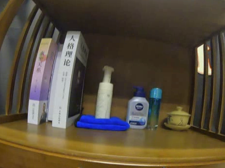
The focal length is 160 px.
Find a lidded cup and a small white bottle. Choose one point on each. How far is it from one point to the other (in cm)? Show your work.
Lidded cup: at (178, 117), depth ≈ 47.4 cm
Small white bottle: at (138, 110), depth ≈ 45.1 cm
Gap in the image plane ≈ 13.0 cm
Depth gap = 47.4 - 45.1 = 2.3 cm
Straight-line distance = sqrt(gap in the image plane^2 + depth gap^2) = sqrt(13.0^2 + 2.3^2) = 13.2 cm
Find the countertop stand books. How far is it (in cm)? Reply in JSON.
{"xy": [61, 82], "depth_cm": 34.5}
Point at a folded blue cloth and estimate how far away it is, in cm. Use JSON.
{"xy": [102, 123], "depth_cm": 39.1}
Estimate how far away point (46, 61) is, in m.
0.33
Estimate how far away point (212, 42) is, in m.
0.42
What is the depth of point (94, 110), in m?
0.55
